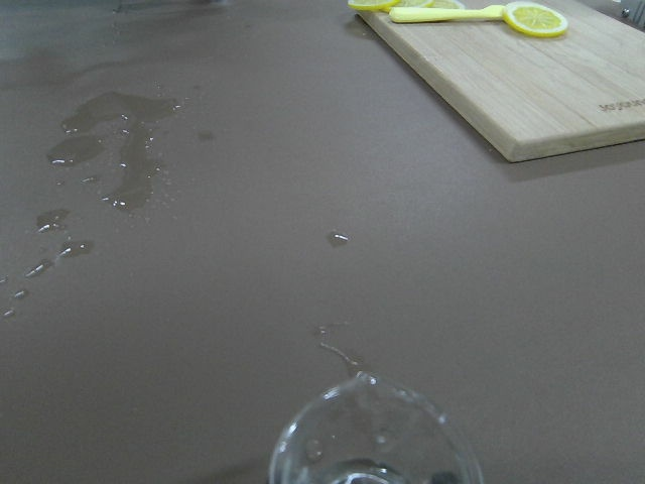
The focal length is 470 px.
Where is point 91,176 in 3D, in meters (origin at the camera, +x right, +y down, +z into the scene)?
(-0.154, -0.042, 0.309)

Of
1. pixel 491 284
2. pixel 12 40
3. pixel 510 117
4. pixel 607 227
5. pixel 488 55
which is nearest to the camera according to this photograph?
pixel 491 284

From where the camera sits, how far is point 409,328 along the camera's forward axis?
220 millimetres

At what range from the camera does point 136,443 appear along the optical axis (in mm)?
180

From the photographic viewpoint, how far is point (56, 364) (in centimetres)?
20.5

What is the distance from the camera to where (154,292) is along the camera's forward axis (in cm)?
23.5

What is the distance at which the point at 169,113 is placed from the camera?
372 mm

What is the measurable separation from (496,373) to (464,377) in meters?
0.015

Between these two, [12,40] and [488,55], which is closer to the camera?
[488,55]

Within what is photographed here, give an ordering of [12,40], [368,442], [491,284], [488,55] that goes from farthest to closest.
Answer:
1. [12,40]
2. [488,55]
3. [491,284]
4. [368,442]

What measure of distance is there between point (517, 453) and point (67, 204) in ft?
0.911

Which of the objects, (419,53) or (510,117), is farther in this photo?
(419,53)

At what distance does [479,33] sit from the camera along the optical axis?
450mm

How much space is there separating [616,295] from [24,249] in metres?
0.315

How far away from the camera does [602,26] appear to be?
18.31 inches

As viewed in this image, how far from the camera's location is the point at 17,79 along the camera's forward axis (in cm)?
42.0

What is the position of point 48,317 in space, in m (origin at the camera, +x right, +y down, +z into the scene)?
(-0.132, 0.037, 0.224)

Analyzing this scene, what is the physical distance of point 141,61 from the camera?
0.450 meters

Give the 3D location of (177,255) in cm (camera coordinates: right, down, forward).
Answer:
(-8.0, 0.8, 25.5)

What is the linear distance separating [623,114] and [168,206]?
32.2 cm

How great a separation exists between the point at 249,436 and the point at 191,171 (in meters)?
0.189

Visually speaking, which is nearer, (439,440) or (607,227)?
(439,440)

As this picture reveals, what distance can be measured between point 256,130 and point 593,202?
0.769ft
